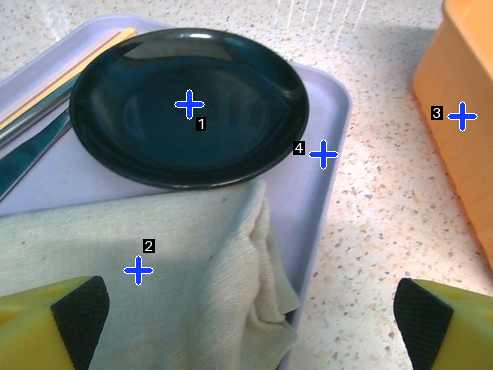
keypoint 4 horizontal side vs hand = right
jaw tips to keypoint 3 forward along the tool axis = 11.9 cm
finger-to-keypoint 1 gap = 14.2 cm
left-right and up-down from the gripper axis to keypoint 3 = 13.1 cm to the right; 2.7 cm up
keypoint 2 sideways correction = 4.8 cm to the left
